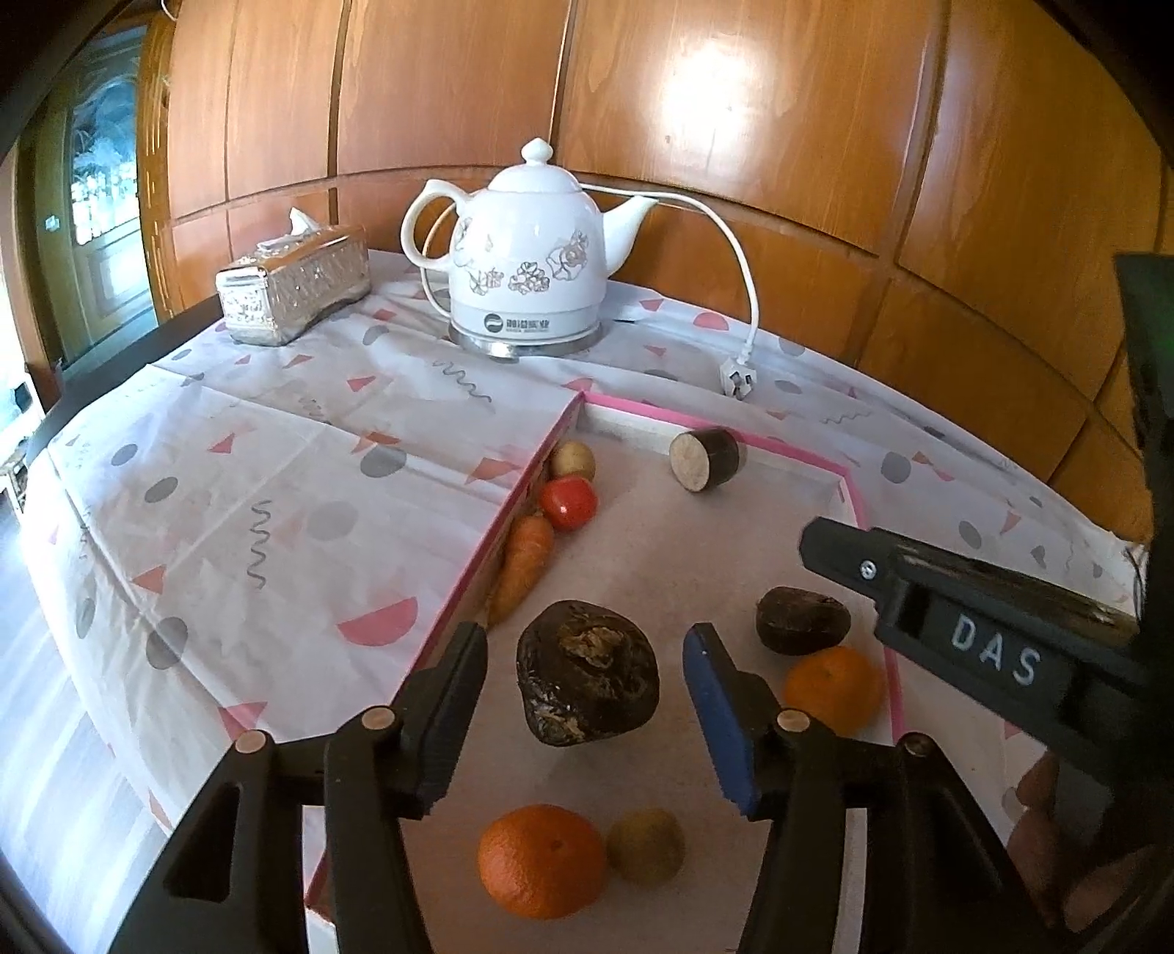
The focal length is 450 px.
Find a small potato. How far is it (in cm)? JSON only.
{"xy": [573, 460], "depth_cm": 23.6}
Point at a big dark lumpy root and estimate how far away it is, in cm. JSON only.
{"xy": [587, 671], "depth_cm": 12.2}
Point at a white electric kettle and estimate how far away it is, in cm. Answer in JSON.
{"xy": [524, 256], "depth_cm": 31.4}
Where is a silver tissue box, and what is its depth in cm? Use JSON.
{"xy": [293, 282], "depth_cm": 35.6}
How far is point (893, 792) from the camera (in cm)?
5.4
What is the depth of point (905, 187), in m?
0.28
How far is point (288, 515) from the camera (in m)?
0.22
